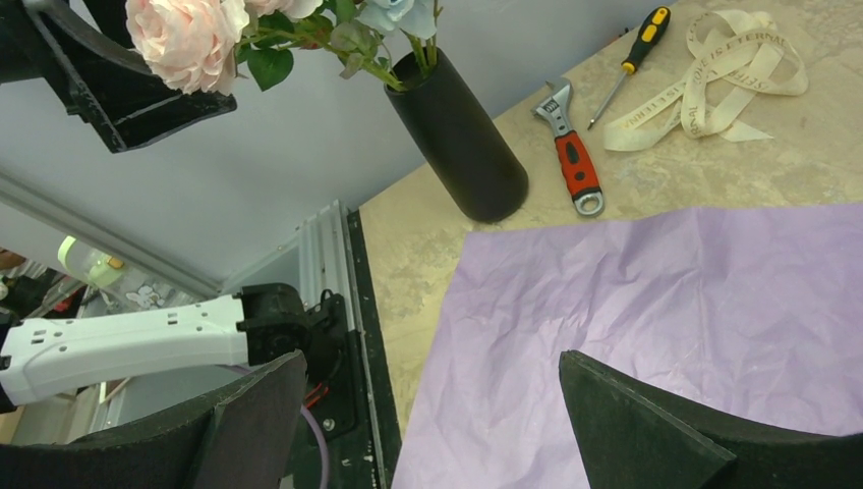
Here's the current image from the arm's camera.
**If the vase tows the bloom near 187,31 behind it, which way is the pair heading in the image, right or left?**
right

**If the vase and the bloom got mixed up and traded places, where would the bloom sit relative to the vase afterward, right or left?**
right

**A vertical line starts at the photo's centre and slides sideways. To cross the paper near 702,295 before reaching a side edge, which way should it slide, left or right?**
right

